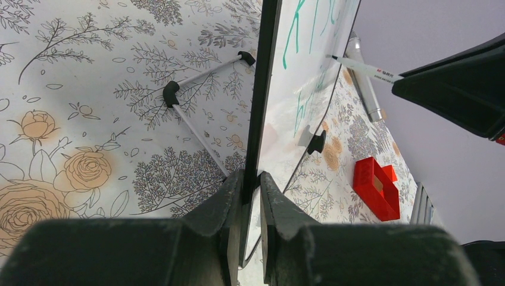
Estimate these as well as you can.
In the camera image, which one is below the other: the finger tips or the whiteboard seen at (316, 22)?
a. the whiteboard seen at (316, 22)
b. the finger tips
b.
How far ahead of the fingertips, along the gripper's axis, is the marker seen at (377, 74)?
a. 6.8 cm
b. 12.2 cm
b.
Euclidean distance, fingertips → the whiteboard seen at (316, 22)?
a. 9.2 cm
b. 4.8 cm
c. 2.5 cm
a.
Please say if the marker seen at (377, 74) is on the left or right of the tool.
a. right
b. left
a.
